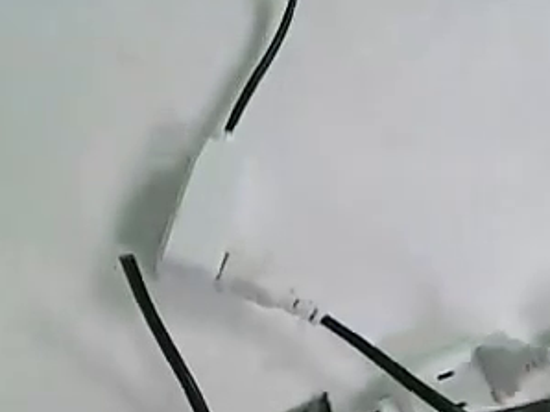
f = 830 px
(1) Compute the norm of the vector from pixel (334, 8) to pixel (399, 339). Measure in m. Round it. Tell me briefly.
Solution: The distance of pixel (334, 8) from pixel (399, 339) is about 0.14 meters.
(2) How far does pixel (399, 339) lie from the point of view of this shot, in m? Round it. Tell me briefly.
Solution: The distance between the lens and pixel (399, 339) is 0.32 meters.
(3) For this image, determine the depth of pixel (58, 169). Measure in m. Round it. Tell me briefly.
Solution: The camera is separated from pixel (58, 169) by 0.32 meters.
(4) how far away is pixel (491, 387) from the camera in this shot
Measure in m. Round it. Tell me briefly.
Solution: Looking through the camera, pixel (491, 387) is about 0.31 meters away.
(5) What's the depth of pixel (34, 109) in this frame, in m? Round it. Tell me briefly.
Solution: Pixel (34, 109) sits 0.32 meters from the camera.
